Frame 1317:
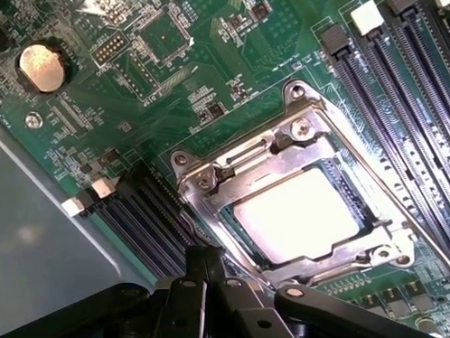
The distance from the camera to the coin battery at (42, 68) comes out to 148 mm.
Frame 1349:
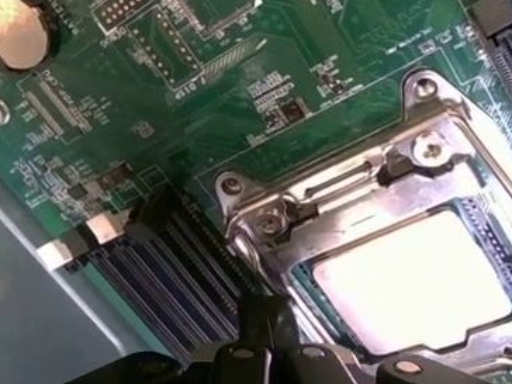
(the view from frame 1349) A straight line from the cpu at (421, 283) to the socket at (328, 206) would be 33 mm long.
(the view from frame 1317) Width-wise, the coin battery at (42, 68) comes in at 20 mm.
